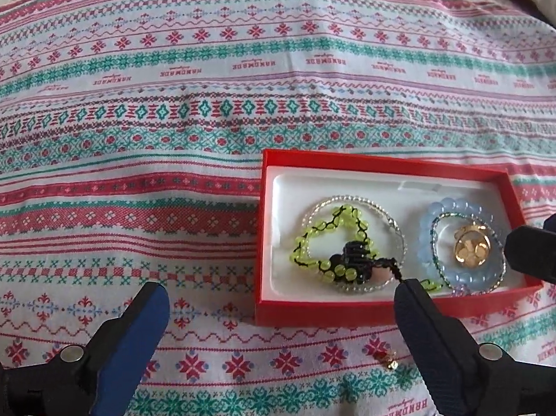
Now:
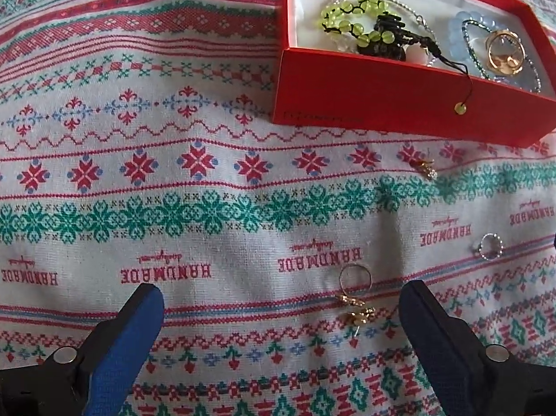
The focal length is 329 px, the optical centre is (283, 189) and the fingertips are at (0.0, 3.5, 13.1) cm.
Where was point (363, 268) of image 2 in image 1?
out of view
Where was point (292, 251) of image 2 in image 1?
out of view
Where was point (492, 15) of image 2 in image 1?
[467, 192]
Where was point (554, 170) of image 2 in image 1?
[519, 331]
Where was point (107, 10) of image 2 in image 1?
[106, 196]
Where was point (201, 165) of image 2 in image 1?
[194, 370]
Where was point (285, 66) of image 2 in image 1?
[260, 309]
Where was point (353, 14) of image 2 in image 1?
[327, 230]
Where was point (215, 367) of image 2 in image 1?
out of view
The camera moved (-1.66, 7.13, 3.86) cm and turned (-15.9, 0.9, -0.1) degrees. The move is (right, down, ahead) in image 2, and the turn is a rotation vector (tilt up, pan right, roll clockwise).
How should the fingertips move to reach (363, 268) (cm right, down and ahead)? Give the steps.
In image 1: out of view, so can't triangulate
Depth by eye ≈ 16.1 cm
Right of the camera ≈ 4.0 cm
Down from the camera ≈ 4.0 cm
From the fingertips = (right, down, depth) − fingertips = (4.0, 4.0, 16.1) − (0.0, 3.5, 13.1) = (4.0, 0.5, 3.0) cm
Between the fingers? no
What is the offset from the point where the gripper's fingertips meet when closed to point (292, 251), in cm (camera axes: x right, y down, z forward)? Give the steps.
In image 1: out of view, so can't triangulate
Depth by eye ≈ 16.2 cm
Right of the camera = (x − centre x) × depth / focal length = (292 − 283) × 16.2 / 329 = 0.4 cm
Down from the camera = (y − centre y) × depth / focal length = (251 − 189) × 16.2 / 329 = 3.1 cm
From the fingertips = (right, down, depth) − fingertips = (0.4, 3.1, 16.2) − (0.0, 3.5, 13.1) = (0.4, -0.4, 3.1) cm
Between the fingers? no
